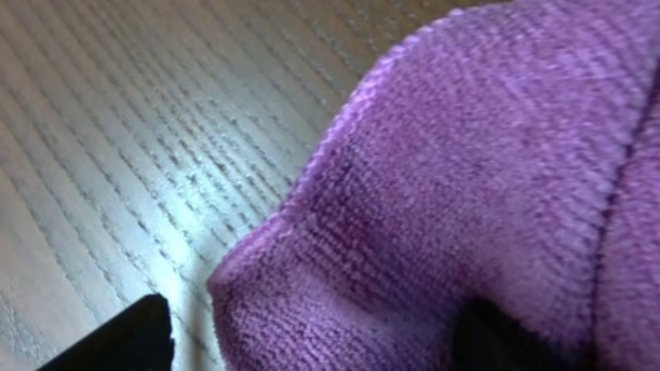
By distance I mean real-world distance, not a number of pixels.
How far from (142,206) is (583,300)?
9.8cm

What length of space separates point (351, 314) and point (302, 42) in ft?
0.196

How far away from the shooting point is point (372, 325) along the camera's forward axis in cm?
10.0

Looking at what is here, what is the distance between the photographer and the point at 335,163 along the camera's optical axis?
100 mm

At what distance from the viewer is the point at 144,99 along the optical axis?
0.384 feet

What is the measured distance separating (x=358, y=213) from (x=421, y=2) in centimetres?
4.6

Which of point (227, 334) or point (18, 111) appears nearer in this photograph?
point (227, 334)

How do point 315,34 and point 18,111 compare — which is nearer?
point 315,34

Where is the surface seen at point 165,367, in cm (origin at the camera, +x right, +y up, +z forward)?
(-3.2, -3.5, 9.4)

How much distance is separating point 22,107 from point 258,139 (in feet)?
0.231

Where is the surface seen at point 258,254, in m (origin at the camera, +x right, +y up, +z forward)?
(-0.016, -0.015, 0.104)

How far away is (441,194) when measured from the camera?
0.308ft

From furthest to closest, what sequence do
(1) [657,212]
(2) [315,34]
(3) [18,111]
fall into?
1. (3) [18,111]
2. (2) [315,34]
3. (1) [657,212]

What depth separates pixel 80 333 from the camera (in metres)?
0.128

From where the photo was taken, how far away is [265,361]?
10.3 cm

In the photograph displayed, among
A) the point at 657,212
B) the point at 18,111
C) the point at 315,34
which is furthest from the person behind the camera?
the point at 18,111

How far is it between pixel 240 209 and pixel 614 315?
0.252ft

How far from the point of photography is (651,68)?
81 millimetres

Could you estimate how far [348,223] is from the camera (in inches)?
3.95

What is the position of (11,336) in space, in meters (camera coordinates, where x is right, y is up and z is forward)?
(-0.090, -0.043, 0.134)

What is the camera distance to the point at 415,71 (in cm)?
9.4

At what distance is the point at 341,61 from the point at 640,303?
7.1cm

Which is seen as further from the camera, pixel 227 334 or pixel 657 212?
pixel 227 334
